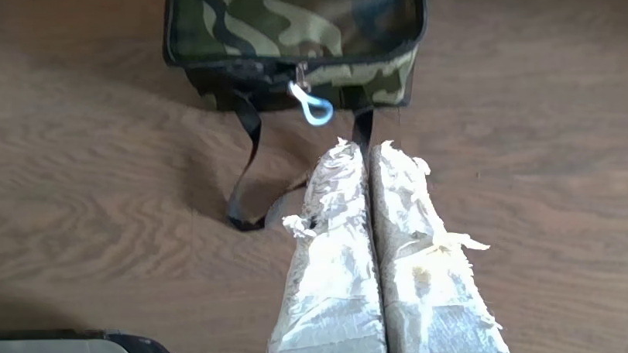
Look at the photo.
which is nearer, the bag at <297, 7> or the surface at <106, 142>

The bag at <297, 7>.

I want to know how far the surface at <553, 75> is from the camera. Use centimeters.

71.0 centimetres.

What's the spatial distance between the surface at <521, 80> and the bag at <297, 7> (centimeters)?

34.6 centimetres.

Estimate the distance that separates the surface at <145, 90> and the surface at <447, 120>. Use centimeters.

46.1 centimetres.

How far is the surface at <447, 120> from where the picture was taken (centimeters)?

70.8 centimetres.

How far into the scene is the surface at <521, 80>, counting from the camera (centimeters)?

71.4 centimetres.

